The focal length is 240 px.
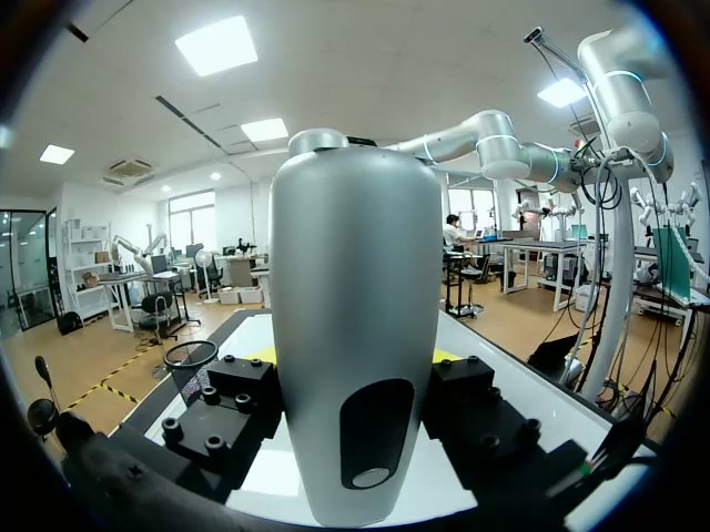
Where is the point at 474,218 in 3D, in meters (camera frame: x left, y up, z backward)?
(-2.716, 0.903, -4.756)

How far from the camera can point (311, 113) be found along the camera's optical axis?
8.565 ft

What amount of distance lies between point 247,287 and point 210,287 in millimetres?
981

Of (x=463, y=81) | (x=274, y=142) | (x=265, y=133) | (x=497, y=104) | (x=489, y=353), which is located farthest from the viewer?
(x=274, y=142)

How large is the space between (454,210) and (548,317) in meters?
3.36

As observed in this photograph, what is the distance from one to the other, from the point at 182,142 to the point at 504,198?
6.52 metres

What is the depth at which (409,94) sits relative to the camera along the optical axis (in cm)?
224.4

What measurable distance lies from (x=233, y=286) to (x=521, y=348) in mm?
4347

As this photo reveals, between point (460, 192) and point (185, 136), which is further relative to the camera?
point (460, 192)

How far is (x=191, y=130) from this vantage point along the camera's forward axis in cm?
223.2

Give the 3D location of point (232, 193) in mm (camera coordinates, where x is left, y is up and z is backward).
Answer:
(2912, 1570, -4935)

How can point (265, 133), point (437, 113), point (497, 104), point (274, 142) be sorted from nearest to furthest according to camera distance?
point (497, 104) < point (437, 113) < point (265, 133) < point (274, 142)

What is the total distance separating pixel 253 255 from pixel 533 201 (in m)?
6.55

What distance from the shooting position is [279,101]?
218.7cm

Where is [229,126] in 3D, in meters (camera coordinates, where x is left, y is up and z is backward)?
(1.701, 1.801, -2.496)

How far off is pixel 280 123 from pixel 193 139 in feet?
4.43

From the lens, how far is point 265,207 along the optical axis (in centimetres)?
506.2

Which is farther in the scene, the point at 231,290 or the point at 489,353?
the point at 231,290

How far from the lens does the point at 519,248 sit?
98.23 inches

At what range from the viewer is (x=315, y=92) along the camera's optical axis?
6.970ft

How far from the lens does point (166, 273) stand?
218.0 centimetres

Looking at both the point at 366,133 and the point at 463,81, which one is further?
the point at 366,133

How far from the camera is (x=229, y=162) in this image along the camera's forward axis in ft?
11.75
